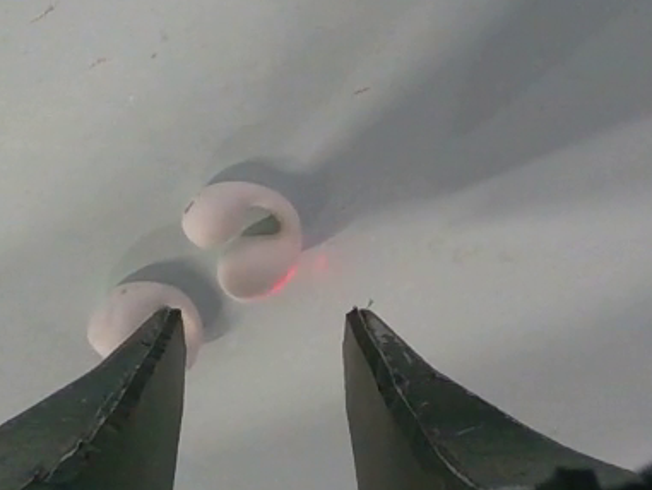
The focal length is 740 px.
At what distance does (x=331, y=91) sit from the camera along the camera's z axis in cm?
14.7

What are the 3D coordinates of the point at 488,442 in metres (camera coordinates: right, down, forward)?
(0.018, 0.022, 0.083)

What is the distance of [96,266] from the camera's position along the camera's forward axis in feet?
0.55

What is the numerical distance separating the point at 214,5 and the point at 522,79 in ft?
0.20

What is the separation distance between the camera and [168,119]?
0.15 m

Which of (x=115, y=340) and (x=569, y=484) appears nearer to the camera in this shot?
(x=569, y=484)

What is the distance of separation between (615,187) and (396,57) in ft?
0.20

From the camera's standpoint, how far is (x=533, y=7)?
14.1 centimetres

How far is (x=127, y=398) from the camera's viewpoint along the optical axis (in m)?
0.09

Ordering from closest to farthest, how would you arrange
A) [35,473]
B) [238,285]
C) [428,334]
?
[35,473] < [238,285] < [428,334]

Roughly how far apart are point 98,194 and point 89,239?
0.49 inches

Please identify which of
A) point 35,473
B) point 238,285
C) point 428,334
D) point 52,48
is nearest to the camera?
point 35,473

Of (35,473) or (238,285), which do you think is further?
(238,285)

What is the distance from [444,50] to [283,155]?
38mm

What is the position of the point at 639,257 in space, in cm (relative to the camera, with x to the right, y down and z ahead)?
(7.4, 0.3, 18.1)

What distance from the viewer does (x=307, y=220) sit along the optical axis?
0.17 metres

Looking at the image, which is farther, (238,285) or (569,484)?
(238,285)

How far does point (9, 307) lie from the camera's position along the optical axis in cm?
17.3

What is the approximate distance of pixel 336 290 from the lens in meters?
0.18

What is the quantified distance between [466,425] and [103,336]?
112 millimetres

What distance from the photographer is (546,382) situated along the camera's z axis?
0.674ft

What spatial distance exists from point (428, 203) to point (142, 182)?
0.06m

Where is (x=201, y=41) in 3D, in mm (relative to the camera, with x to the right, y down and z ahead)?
(-24, -39, 138)
